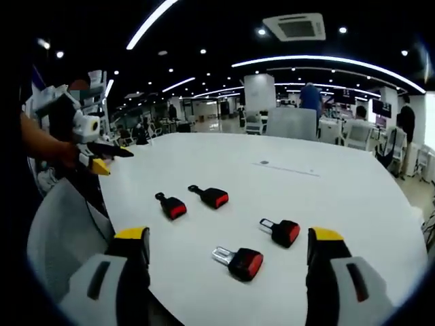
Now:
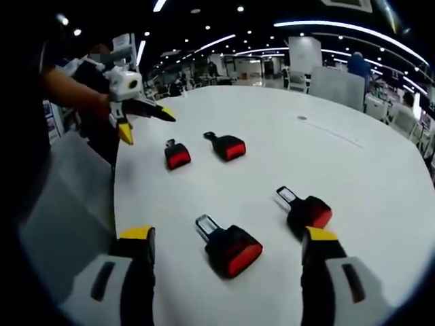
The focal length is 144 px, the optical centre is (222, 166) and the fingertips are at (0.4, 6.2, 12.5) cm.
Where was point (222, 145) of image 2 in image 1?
[209, 196]
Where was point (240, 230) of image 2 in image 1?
[246, 249]
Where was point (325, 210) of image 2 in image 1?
[295, 226]
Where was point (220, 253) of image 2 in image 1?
[239, 266]
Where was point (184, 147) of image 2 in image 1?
[179, 200]
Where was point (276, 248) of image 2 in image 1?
[271, 257]
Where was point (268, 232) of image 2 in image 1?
[262, 248]
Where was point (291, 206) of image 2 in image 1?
[272, 230]
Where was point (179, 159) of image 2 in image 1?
[178, 211]
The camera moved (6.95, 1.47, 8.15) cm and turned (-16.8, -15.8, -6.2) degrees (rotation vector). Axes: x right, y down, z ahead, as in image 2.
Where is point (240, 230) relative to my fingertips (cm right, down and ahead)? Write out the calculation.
Same point in image 1: (246, 249)
Lens distortion: noticeable, but triangulation still works here
Without the rotation = (246, 249) rotated by (16.8, 15.8, 6.2) degrees = (278, 207)
Parallax in x = 278 − 240 = 38 px
Pixels from centre = 278 − 222 = 56 px
Depth = (focal length × move right − pixels from centre × move ahead) / parallax = (144 × 6.95 − 56 × 8.15) / 38 = (1000.8 − 456.4) / 38 = 544.4 / 38 = 14.3 cm
Right of the camera ≈ 1.9 cm
Down from the camera ≈ 6.9 cm
From the fingertips = (right, down, depth) − fingertips = (1.9, 6.9, 14.3) − (0.4, 6.2, 12.5) = (1.5, 0.7, 1.8) cm
Between the fingers? no
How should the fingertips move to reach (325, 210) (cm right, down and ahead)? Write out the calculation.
Same point in image 1: (295, 226)
Lens distortion: too large to triangulate
Estimated depth ≈ 13.3 cm
Right of the camera ≈ 12.3 cm
Down from the camera ≈ 5.3 cm
From the fingertips = (right, down, depth) − fingertips = (12.3, 5.3, 13.3) − (0.4, 6.2, 12.5) = (11.9, -0.9, 0.8) cm
Between the fingers? no
